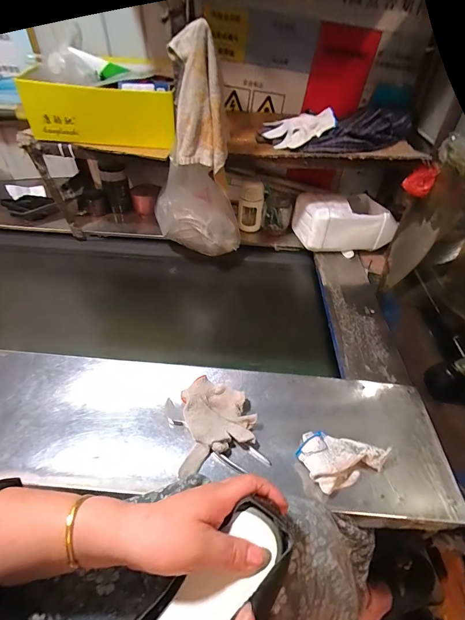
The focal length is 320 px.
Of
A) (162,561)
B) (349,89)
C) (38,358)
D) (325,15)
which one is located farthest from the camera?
(349,89)

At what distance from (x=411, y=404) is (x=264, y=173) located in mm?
799

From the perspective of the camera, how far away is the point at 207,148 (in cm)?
68.6

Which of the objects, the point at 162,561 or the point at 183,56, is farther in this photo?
the point at 183,56

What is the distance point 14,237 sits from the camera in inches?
38.29

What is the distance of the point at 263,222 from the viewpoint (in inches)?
40.99

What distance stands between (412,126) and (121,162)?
77.8 centimetres

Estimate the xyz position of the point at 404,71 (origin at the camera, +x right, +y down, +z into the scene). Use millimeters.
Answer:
(467, -647, 877)

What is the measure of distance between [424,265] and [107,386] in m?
0.842

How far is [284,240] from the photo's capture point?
3.295 ft

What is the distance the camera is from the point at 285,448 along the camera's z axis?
20.39 inches

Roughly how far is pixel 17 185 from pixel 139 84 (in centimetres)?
56.6

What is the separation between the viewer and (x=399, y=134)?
829 mm

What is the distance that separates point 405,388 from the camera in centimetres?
60.4

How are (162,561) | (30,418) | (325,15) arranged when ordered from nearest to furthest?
(162,561) → (30,418) → (325,15)

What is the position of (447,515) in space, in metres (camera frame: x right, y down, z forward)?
(0.301, 0.288, 0.453)

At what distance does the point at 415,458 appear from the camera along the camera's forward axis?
51.4cm

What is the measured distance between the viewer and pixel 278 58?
0.874m

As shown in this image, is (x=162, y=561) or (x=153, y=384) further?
(x=153, y=384)

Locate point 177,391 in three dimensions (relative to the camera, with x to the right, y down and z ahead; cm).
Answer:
(-9.6, 14.4, 57.1)

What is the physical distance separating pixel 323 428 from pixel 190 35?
2.473 ft

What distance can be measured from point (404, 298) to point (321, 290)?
266 mm
